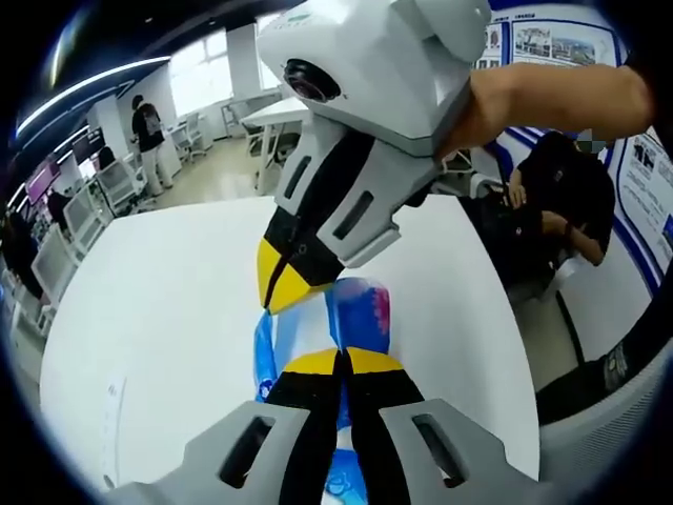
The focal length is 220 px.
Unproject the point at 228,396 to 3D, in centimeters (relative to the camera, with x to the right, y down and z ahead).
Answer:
(-12.8, 16.1, 18.2)

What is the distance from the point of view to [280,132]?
5.967 feet

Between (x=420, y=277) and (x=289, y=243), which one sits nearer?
(x=289, y=243)

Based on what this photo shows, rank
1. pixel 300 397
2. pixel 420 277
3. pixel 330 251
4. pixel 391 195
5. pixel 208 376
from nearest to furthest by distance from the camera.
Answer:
pixel 300 397
pixel 391 195
pixel 330 251
pixel 208 376
pixel 420 277

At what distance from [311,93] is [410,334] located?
24.6cm

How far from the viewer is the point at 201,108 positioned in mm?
3237

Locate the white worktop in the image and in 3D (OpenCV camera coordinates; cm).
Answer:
(168, 316), at (-26.9, 10.1, 25.0)

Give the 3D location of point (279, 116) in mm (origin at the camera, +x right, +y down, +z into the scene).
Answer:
(-521, -1068, 1487)

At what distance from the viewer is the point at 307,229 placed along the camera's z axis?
0.12 metres

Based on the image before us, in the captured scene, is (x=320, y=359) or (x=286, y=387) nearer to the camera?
(x=286, y=387)

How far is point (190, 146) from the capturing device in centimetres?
307.4

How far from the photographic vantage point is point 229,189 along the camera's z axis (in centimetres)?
216.1

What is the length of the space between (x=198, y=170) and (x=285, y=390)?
3793mm

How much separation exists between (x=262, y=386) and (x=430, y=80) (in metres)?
0.17

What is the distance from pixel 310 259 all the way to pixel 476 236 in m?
0.35

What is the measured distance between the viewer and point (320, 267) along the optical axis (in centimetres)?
11.1

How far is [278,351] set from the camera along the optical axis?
13.0 centimetres

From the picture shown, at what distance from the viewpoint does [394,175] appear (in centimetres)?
8.7
